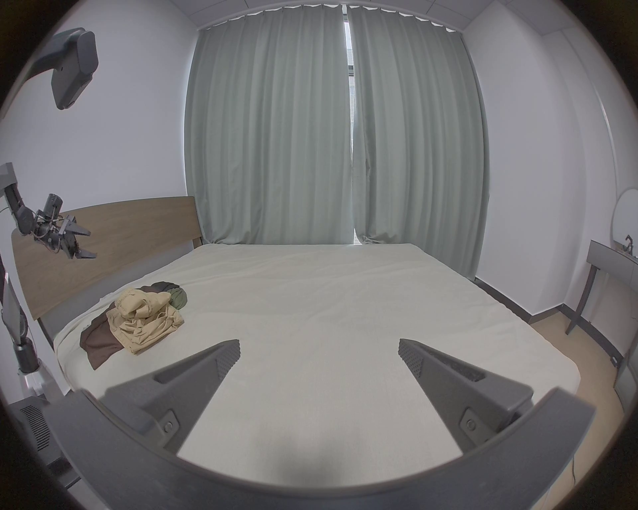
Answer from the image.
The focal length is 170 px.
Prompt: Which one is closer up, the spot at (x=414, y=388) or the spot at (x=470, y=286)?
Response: The spot at (x=414, y=388).

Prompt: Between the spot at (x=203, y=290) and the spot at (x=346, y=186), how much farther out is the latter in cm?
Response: About 60.8 centimetres.

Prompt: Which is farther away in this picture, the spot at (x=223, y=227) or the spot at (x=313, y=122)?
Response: The spot at (x=223, y=227).

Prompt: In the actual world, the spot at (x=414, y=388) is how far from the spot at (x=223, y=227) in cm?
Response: About 168.1 centimetres.

